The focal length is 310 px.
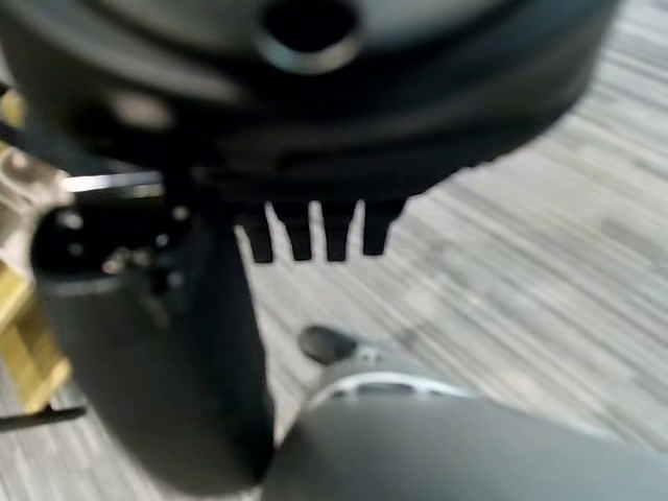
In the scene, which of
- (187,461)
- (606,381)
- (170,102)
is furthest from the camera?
(606,381)

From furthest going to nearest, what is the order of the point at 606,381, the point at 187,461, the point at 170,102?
the point at 606,381 > the point at 187,461 > the point at 170,102

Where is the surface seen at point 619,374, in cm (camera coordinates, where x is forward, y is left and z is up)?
(45.5, -41.4, -16.5)

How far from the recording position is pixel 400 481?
79mm

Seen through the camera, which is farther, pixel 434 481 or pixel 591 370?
pixel 591 370

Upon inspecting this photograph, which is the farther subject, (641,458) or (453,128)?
(641,458)

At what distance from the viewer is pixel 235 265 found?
0.217 ft

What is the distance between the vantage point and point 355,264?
24.37 inches

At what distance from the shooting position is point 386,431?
0.093 m

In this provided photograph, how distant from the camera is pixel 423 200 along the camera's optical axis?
0.617 metres

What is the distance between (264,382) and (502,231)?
1.905 feet

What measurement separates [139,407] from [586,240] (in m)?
0.646

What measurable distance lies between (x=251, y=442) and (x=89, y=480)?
94.0 cm

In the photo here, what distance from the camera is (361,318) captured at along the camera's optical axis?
1.926 ft

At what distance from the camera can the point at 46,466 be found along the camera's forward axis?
767 mm

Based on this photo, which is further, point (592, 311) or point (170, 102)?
point (592, 311)

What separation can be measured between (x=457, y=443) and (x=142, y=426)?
0.256ft

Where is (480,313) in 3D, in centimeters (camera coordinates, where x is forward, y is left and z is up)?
(53.2, -24.7, -9.0)

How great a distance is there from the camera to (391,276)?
593mm

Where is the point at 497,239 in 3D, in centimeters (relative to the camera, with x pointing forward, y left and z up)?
(55.8, -28.8, 3.7)

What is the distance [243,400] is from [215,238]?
38mm

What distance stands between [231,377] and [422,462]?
0.179 ft

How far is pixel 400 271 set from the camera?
1.936 feet
